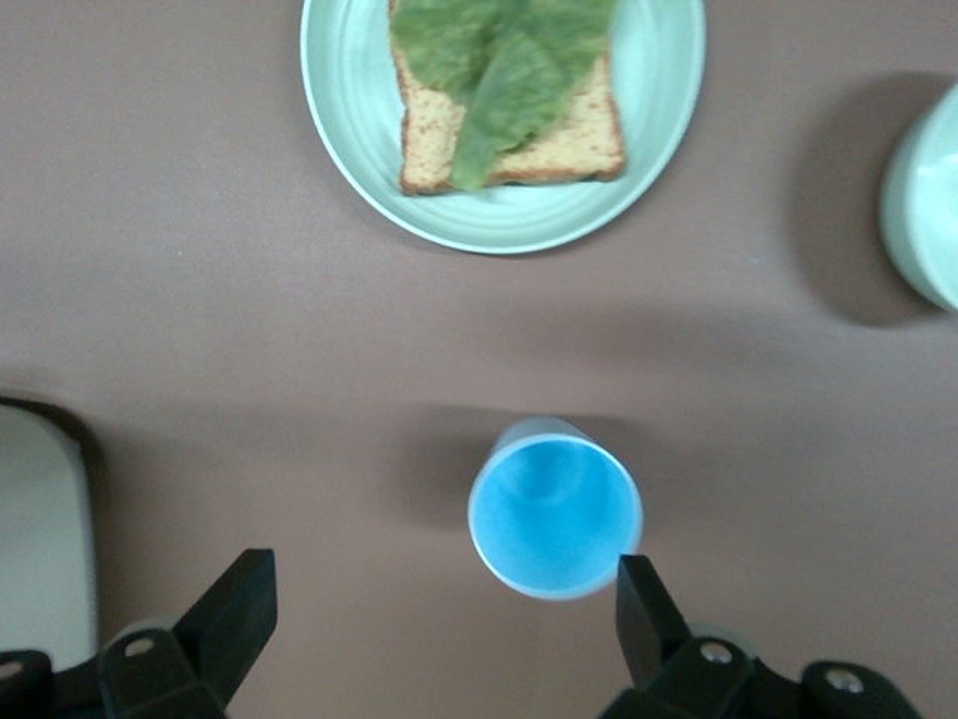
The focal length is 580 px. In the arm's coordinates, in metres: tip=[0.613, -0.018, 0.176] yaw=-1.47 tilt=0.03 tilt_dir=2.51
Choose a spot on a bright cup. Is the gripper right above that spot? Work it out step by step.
Bright cup: pixel (554, 502)
Where the gripper would land: (473, 438)
Error right in the picture ≈ 0.047 m
Error up in the picture ≈ -0.039 m
Picture right, in the arm's axes = (cos(yaw), sin(yaw)) = (cos(-1.47), sin(-1.47)) = (0.101, -0.995)
Picture up, in the arm's axes = (-sin(yaw), cos(yaw)) = (0.995, 0.101)
Move = error right × picture right + error up × picture up = 0.047 × (0.101, -0.995) + (-0.039) × (0.995, 0.101) = (-0.034, -0.051) m
Target = tip + move = (0.613, -0.018) + (-0.034, -0.051) = (0.579, -0.069) m
Distance to move = √((-0.034)² + (-0.051)²) = 0.061 m
Lined up (within 0.02 m)? 0.061 ≥ 0.02, so no
